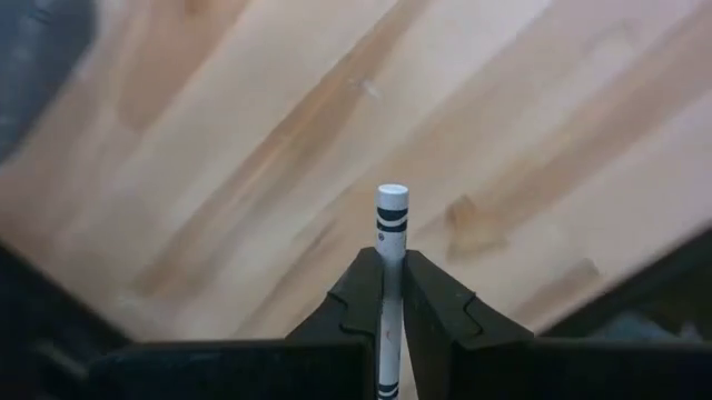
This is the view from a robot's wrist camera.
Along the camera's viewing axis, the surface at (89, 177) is 19.2 centimetres out.
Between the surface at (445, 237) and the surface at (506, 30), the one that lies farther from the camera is the surface at (445, 237).
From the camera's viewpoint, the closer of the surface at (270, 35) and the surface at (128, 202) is the surface at (270, 35).
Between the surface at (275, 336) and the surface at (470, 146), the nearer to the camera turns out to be the surface at (470, 146).
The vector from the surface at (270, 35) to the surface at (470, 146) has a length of 10.7 centimetres.
